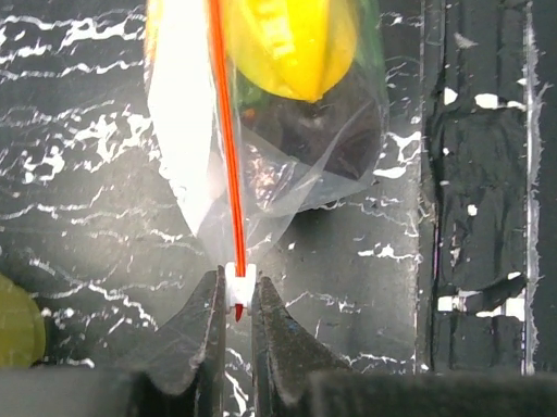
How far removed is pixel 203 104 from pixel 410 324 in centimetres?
26.5

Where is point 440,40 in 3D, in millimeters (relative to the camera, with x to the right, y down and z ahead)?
(133, -138, 401)

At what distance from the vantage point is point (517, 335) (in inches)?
13.70

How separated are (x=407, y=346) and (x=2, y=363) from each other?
0.30 meters

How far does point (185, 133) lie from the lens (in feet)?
0.54

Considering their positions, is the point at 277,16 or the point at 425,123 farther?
the point at 425,123

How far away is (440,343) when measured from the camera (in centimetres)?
35.5

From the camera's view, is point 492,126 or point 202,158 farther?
point 492,126

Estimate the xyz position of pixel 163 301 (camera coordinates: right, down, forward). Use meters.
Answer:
(-0.094, 0.077, 0.379)

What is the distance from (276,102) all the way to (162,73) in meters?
0.04

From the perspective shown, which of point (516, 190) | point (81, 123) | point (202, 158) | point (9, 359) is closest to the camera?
point (202, 158)

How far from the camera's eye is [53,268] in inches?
15.54

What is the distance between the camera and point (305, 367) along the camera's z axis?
0.253ft

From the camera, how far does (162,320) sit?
1.234ft

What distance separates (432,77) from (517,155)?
0.09 metres

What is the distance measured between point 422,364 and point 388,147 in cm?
16.9

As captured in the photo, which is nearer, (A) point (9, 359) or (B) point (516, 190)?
(A) point (9, 359)

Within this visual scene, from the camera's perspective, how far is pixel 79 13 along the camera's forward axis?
0.44 metres

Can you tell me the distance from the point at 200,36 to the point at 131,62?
29.7 centimetres

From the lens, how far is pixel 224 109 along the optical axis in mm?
152

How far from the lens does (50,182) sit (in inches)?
16.20

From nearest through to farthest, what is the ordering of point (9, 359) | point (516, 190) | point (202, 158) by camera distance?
1. point (202, 158)
2. point (9, 359)
3. point (516, 190)

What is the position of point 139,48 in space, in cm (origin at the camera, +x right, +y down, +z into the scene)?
(-12.8, -14.7, 42.9)
